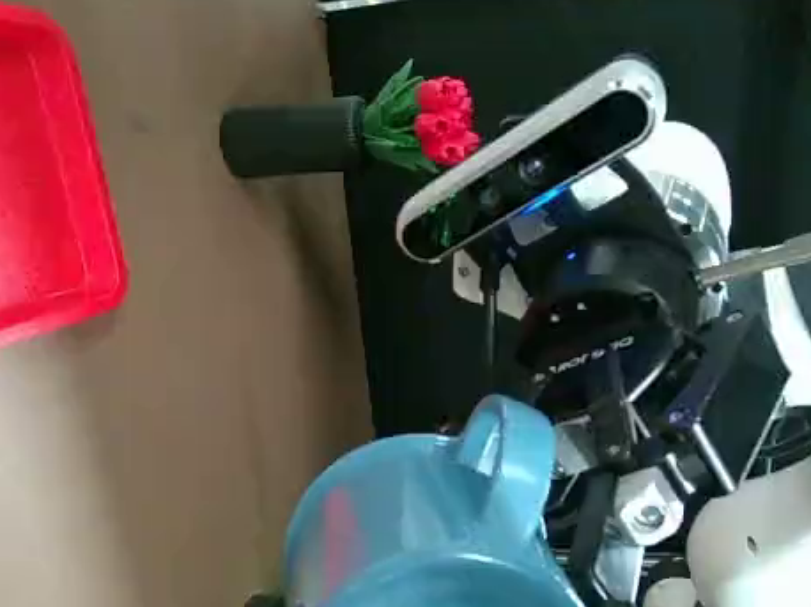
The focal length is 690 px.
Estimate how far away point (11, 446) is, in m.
0.59
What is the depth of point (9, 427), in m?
0.59
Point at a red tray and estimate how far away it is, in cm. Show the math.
Location: (15, 241)
Edges: (18, 7), (18, 338)
Size in the image = 338 - 7 = 331 px
Actual size ≈ 28.3 cm
Depth = focal length · actual size / size in the image = 690 · 28.3 / 331 = 59.0 cm
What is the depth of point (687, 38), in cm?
110.2
